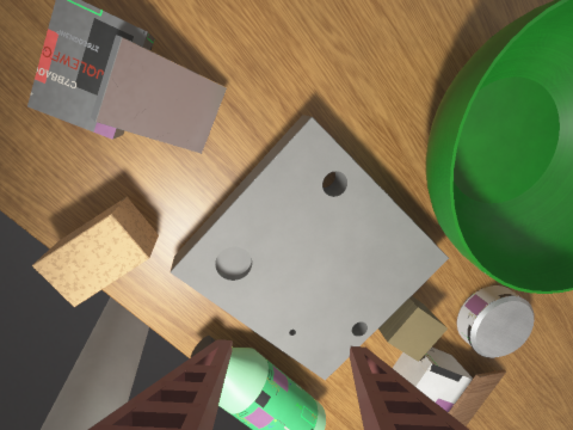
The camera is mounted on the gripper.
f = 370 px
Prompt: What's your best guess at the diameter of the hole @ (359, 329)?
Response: about 2 centimeters

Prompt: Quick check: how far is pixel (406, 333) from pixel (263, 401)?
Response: about 17 centimeters

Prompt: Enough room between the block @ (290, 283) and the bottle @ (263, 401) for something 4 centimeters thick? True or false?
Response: false

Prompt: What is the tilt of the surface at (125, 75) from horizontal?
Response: about 31 degrees

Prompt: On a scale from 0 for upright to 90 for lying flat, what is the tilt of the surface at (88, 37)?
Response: about 90 degrees

